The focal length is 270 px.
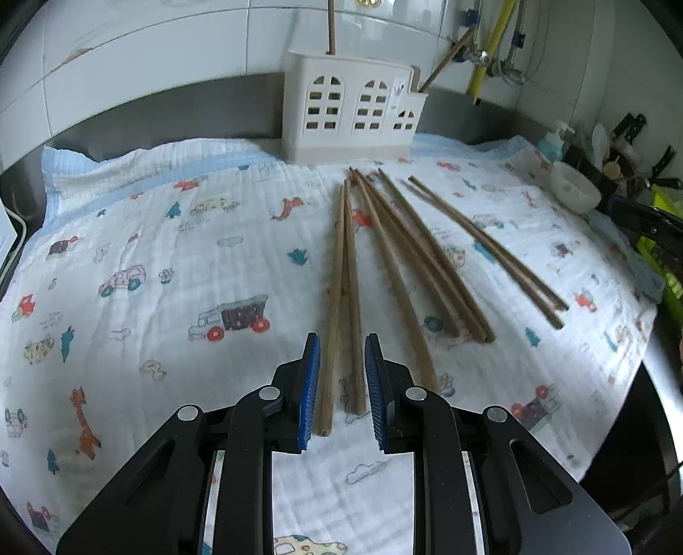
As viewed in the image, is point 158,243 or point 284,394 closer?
point 284,394

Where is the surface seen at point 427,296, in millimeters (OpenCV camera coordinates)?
(64, 14, 195)

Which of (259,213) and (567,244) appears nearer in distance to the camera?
(259,213)

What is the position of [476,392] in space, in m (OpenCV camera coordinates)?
(0.086, 0.074, 0.145)

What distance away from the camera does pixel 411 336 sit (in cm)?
17.1

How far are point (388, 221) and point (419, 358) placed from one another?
0.136 m

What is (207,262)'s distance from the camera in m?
0.192

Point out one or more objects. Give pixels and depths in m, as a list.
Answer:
- patterned cloth (165,253): 0.193 m
- white house-shaped holder (353,113): 0.283 m

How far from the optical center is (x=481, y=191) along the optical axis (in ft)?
1.096

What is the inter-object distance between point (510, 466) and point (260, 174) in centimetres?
32.8

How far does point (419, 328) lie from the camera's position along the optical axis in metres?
0.172

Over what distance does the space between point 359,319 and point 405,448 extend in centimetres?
11.2

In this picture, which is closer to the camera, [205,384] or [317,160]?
[205,384]

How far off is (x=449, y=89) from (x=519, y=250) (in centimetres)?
37.7

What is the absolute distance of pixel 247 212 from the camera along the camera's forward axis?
0.784ft

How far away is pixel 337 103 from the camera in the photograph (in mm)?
266

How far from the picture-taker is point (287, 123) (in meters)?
0.288

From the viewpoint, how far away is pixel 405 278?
0.204 metres
